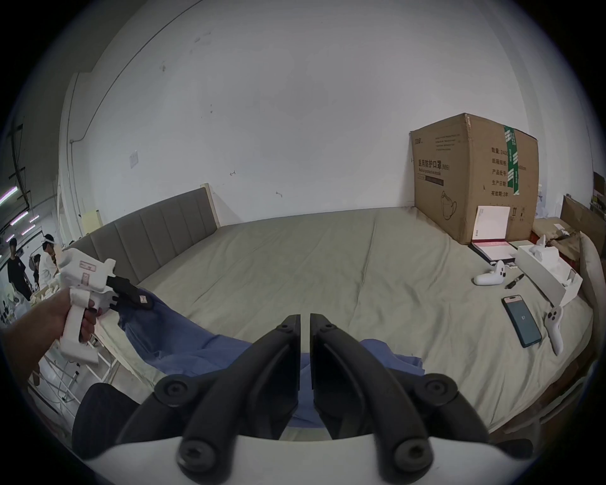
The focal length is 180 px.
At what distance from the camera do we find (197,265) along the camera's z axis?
0.749 m

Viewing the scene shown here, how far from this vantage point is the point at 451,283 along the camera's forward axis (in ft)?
1.199

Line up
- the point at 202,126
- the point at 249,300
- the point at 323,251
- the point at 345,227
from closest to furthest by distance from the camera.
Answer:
the point at 249,300 → the point at 323,251 → the point at 345,227 → the point at 202,126

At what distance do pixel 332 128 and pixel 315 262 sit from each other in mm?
876

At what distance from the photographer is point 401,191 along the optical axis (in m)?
1.045

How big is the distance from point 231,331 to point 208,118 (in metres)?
1.464

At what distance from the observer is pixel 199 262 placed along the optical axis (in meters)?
0.774

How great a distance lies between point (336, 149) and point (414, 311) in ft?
3.335

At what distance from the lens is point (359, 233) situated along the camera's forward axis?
0.765 m

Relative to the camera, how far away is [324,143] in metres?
1.021

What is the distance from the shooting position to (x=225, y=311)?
0.440m

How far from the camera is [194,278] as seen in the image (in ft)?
2.078

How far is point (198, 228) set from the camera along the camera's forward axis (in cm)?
114.9

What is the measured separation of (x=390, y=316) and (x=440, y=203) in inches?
26.63

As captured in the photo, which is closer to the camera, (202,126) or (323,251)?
(323,251)

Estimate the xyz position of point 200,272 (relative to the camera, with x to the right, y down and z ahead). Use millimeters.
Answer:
(-435, 126, 679)

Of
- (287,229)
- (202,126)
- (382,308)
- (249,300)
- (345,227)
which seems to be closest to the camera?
(382,308)

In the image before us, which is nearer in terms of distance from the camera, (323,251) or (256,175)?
(323,251)

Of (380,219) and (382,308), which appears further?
(380,219)

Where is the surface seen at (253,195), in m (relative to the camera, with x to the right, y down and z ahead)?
(-0.360, -0.346, 1.255)

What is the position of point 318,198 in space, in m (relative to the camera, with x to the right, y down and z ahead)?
(0.105, -0.300, 1.177)

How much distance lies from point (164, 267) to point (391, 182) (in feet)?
4.833

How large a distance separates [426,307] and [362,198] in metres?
0.913
